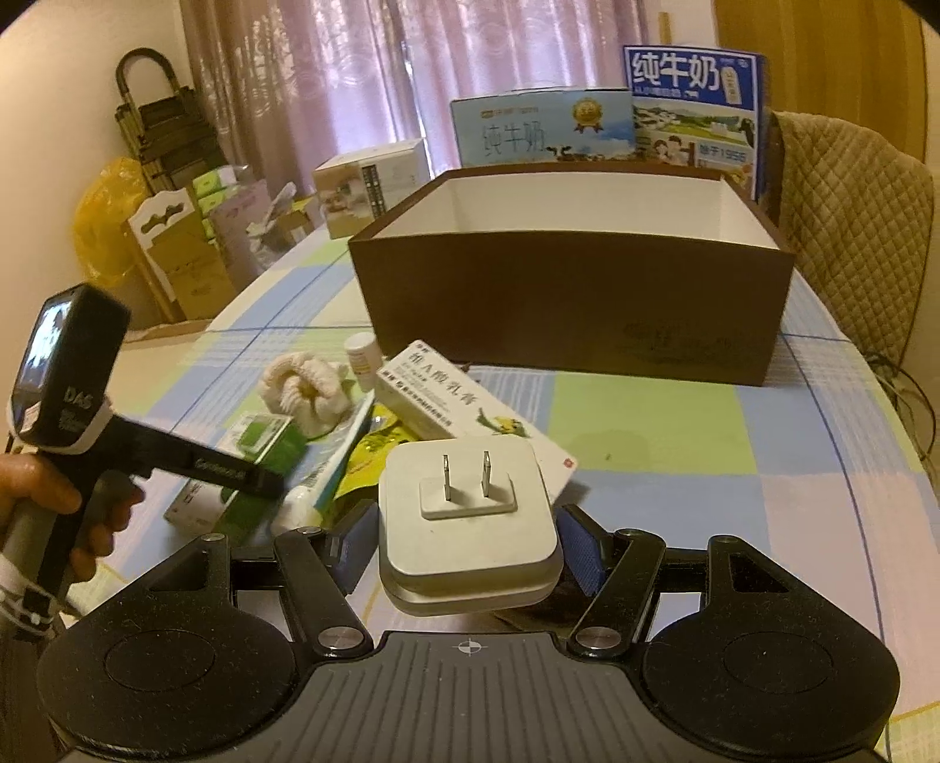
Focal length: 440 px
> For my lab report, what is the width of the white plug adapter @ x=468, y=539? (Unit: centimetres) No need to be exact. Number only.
5
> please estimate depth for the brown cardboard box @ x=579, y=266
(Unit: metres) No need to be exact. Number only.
0.29
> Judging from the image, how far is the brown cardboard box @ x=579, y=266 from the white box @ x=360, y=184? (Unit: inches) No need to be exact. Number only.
20
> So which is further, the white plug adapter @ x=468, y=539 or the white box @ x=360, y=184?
white box
